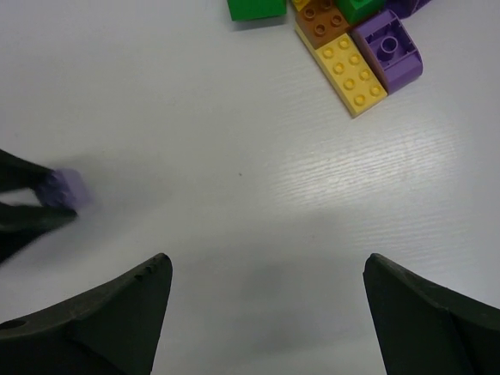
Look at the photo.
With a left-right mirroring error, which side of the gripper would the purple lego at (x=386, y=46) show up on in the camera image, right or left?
left

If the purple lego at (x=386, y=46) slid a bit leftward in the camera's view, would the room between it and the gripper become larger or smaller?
smaller

